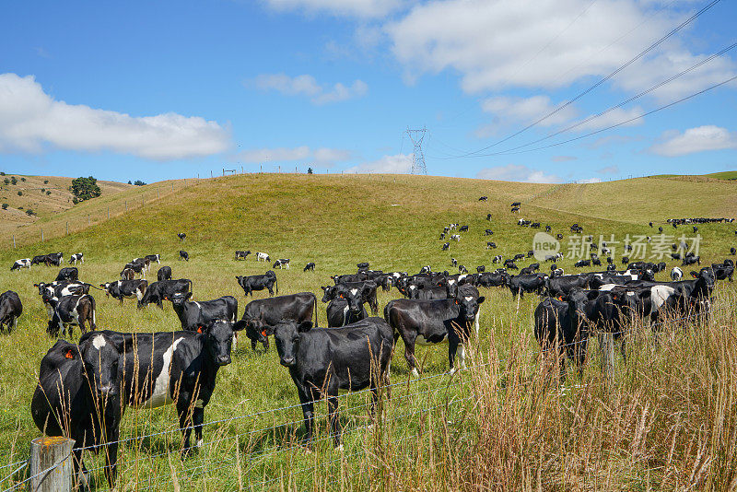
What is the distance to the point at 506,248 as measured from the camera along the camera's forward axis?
1638 inches

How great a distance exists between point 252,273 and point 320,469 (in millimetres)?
29996

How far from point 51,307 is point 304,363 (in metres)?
13.5

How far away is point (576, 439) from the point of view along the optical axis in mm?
3383

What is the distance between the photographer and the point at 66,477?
3.03 meters

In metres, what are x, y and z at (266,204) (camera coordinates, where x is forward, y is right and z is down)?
(60.62, -13.30, -5.47)

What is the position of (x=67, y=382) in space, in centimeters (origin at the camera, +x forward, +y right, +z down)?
(545, -353, 161)

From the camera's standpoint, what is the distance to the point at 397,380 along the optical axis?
8922 millimetres

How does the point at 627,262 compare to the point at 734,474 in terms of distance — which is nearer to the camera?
the point at 734,474

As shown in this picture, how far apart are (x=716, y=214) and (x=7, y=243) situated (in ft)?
271

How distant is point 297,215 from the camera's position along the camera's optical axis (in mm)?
56656

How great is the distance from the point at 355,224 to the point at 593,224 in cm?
2540

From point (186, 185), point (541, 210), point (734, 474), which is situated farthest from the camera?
point (186, 185)

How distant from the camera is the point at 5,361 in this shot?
9594mm

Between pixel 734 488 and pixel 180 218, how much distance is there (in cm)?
5705

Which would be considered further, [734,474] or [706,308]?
[706,308]

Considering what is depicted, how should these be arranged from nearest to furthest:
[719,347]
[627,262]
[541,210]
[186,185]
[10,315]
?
1. [719,347]
2. [10,315]
3. [627,262]
4. [541,210]
5. [186,185]

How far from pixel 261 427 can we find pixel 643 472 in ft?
15.0

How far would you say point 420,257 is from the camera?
39875 mm

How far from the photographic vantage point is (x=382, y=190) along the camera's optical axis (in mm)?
66688

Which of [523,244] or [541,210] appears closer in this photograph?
[523,244]

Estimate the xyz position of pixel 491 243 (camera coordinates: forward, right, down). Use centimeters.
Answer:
(4219, 1118, -21)

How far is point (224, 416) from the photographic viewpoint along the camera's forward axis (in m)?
7.12
